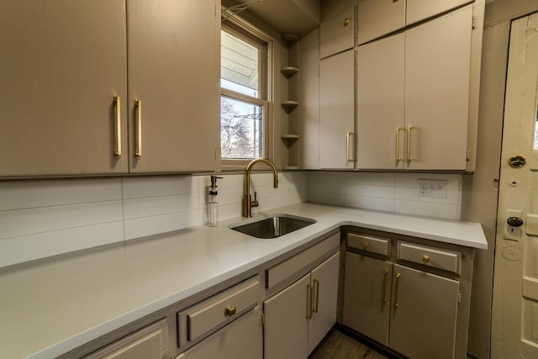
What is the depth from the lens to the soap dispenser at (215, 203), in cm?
143.9
